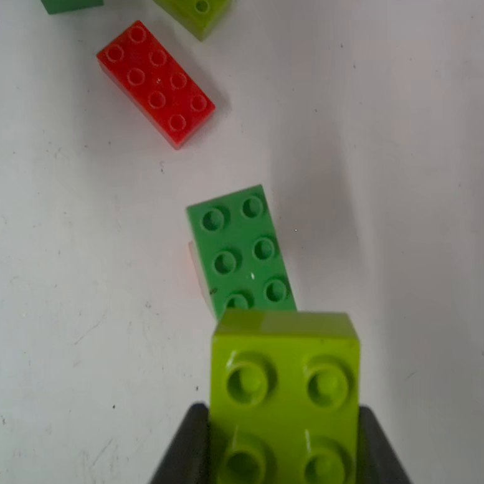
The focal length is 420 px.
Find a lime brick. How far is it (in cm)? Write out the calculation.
Pixel: (286, 356)
Endpoints: (211, 438), (356, 441)
Span in the image = sqrt((356 - 211)^2 + (441 - 438)^2) = 145 px
True span ≈ 2.8 cm
Distance = focal length * true span / span in the image = 420 * 2.8 / 145 = 8.1 cm
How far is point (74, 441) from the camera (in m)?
0.232
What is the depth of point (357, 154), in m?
0.290
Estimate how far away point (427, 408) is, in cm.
28.7
